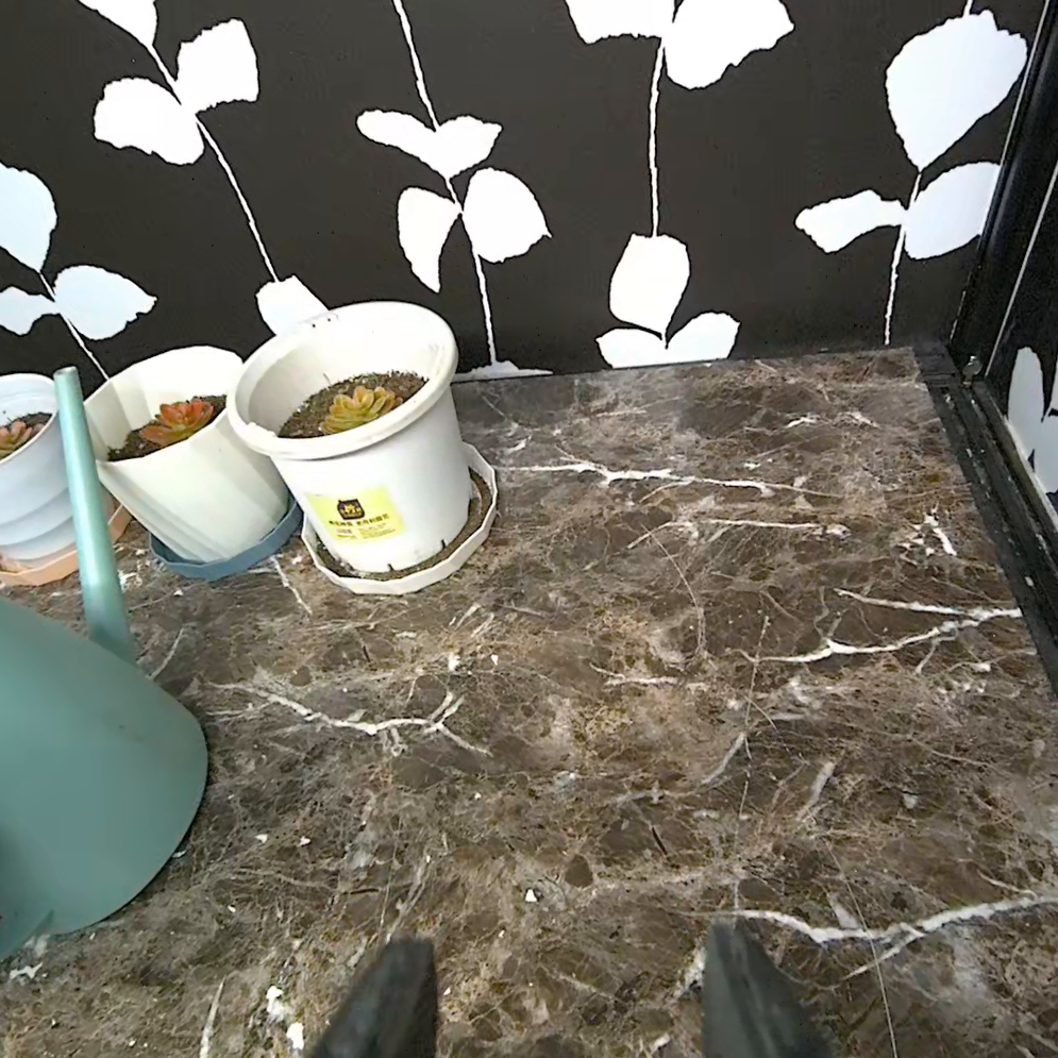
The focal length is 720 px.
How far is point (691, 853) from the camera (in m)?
0.41
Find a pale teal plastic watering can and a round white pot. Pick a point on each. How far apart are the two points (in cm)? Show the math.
Pale teal plastic watering can: at (5, 737), depth ~ 35.6 cm
Round white pot: at (381, 480), depth ~ 50.6 cm
Gap in the image plane ~ 20.1 cm
Depth gap = 50.6 - 35.6 = 15.0 cm
Distance = sqrt(gap in the image plane**2 + depth gap**2) = sqrt(20.1**2 + 15.0**2) = 25.1 cm
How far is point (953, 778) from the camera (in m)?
0.42
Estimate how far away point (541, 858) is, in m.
0.42
